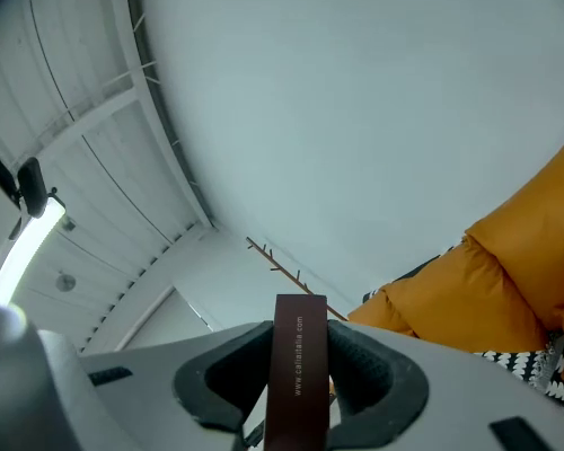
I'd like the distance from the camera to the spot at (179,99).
~38.0 inches.
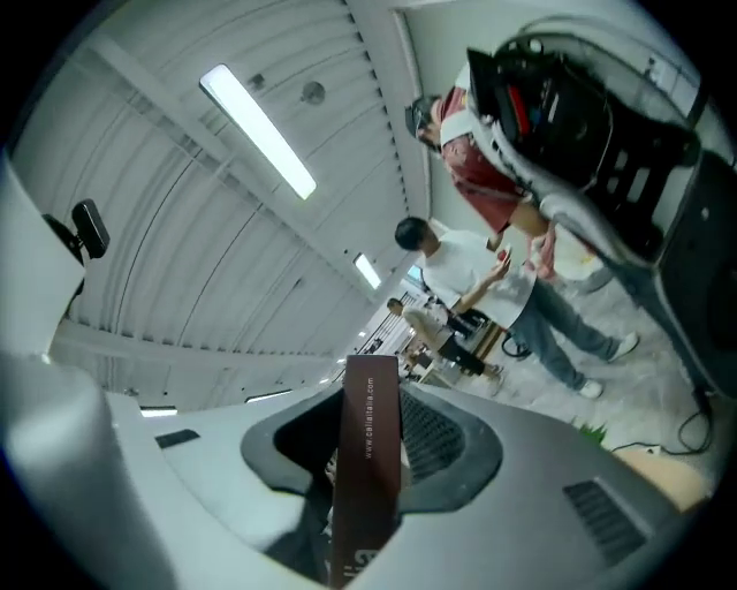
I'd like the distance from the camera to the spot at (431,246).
~38.0 inches.
